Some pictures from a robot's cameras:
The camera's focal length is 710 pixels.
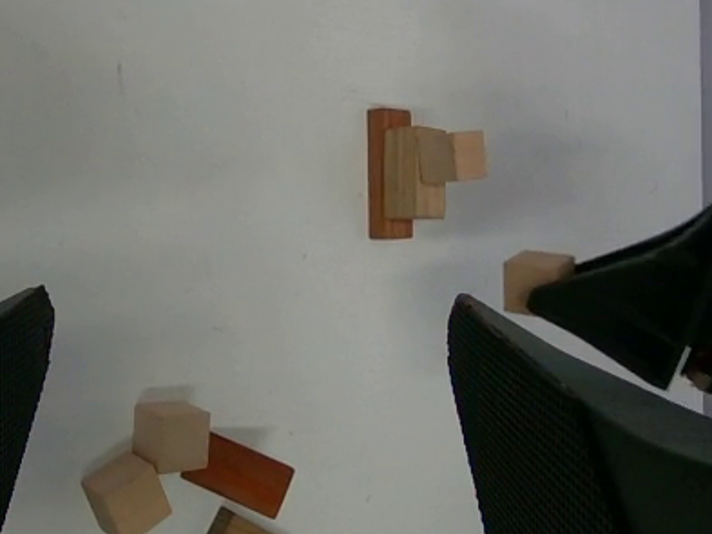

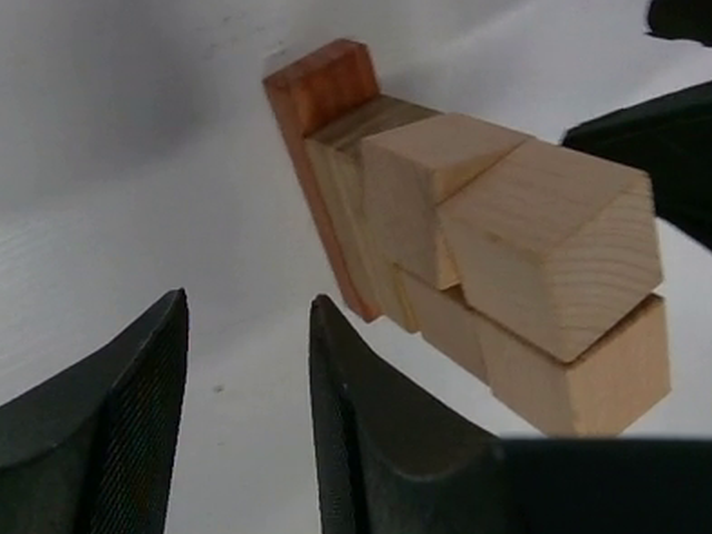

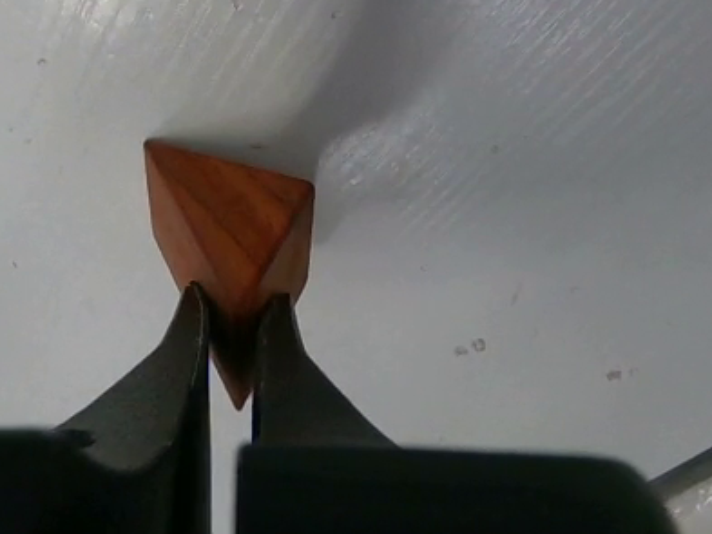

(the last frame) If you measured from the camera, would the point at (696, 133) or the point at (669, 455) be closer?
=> The point at (696, 133).
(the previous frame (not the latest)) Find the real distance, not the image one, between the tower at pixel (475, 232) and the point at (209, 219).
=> 91 millimetres.
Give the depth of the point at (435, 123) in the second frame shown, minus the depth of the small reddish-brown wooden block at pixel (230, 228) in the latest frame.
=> 34 millimetres.
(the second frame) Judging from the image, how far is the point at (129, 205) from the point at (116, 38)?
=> 46 millimetres.
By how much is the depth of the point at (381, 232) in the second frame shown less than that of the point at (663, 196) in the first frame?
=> 610 millimetres.
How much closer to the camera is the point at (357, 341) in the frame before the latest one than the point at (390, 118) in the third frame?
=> 39 millimetres.
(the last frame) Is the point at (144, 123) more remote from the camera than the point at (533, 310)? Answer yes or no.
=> No.
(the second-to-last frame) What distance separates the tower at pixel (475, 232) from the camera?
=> 149 millimetres.
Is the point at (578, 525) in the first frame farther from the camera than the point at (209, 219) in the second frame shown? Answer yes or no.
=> No.
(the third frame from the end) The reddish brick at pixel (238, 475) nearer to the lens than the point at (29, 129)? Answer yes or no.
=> No.
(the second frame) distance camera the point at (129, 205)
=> 193 millimetres.
